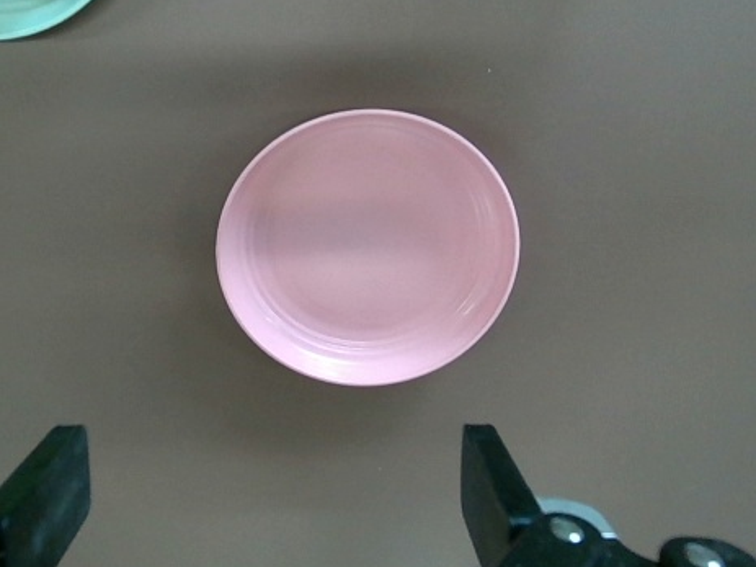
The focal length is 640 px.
Q1. check: width of the pink plate < 4 inches? (Y/N)
A1. N

Q2. the depth at the pink plate in inches? Reply in plain English.
A2. Around 17.0 inches.

